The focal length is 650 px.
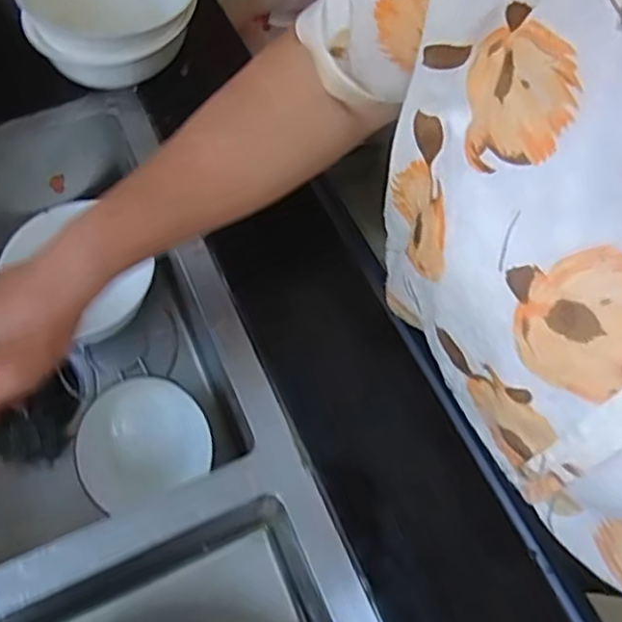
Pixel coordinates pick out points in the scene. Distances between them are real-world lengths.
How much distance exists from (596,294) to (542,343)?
35 millimetres

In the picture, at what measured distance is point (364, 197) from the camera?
676mm

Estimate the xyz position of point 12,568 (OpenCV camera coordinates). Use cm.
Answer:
(-18.4, 15.2, 40.9)

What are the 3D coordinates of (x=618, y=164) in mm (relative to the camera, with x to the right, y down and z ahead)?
(106, -55, 249)

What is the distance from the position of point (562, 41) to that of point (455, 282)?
0.124 m

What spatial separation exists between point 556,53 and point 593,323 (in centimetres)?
11.2

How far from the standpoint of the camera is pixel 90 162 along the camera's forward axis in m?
0.587

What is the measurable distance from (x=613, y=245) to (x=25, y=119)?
1.496 feet

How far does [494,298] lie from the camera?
0.312 m

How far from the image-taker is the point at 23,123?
516 millimetres

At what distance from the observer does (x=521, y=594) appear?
48.2cm

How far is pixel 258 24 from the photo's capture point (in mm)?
693

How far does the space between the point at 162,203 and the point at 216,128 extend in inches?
2.28

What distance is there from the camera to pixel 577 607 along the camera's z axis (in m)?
0.447

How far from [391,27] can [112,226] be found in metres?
0.183

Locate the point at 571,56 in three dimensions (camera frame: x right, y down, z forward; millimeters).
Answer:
(89, -90, 233)

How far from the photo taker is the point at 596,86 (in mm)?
234

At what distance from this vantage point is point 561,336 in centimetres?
30.3
